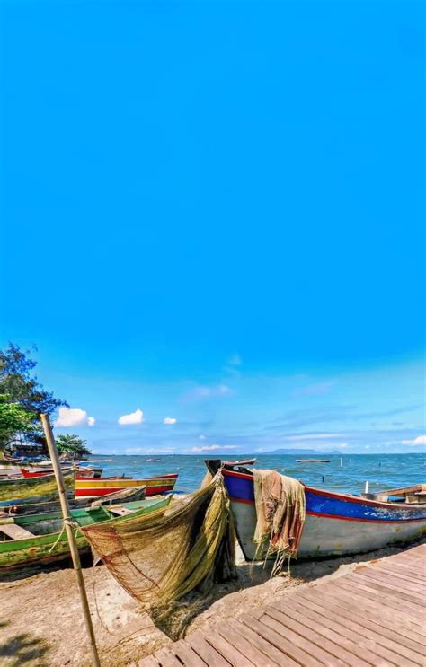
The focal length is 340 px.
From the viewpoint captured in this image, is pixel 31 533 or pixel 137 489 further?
pixel 137 489

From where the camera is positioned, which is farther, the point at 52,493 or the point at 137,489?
the point at 52,493

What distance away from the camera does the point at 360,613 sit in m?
4.71

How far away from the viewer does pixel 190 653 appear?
13.1 feet

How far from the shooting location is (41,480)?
52.3ft

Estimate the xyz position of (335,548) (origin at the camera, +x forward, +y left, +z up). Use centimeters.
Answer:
(755, -272, -479)

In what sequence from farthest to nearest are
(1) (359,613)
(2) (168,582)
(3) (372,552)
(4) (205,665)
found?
(3) (372,552) > (2) (168,582) > (1) (359,613) > (4) (205,665)

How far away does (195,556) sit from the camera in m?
5.96

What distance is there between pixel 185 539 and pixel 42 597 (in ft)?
10.4

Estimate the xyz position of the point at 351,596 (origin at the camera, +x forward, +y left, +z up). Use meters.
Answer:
(5.23, -2.13, -4.05)

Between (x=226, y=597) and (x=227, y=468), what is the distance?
2.14 meters

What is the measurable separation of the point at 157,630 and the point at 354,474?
161 feet

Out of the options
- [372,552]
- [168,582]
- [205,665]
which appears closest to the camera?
[205,665]

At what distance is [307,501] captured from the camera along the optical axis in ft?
22.6

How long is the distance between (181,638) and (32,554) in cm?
425

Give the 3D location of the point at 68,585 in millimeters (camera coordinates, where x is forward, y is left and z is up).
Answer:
(6910, 2932, -5133)

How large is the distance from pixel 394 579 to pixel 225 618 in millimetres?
3010

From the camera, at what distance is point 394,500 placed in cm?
1102

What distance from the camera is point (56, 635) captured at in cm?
521

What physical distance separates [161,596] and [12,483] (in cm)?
1349

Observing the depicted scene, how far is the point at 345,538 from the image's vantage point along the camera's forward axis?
7.64 meters

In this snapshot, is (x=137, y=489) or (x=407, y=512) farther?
(x=137, y=489)

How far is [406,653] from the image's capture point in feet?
12.6
